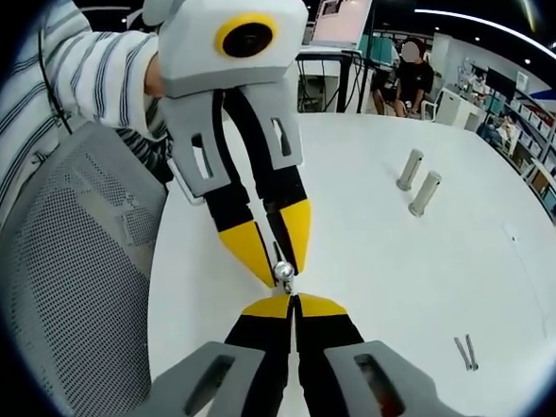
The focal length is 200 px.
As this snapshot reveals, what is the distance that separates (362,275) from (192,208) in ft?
0.708

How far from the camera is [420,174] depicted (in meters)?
0.293

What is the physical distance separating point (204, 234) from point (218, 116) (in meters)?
0.147

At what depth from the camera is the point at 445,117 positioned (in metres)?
2.045

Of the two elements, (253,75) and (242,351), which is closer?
(242,351)

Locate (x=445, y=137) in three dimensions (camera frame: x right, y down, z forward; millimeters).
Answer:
(523, -223, 435)

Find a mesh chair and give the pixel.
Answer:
(74,249)

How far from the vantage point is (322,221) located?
228mm

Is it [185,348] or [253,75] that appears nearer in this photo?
[253,75]

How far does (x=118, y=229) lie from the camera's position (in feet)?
0.601

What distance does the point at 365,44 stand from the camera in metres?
1.167

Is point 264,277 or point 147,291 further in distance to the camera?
point 147,291

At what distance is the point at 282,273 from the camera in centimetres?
12.0

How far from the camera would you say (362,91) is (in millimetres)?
1505

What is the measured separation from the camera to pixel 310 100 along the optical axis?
225.2 cm

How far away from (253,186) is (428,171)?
324 millimetres

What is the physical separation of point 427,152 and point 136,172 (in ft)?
1.842

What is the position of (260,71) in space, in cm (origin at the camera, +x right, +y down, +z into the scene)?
(-1.0, -7.6, 9.2)
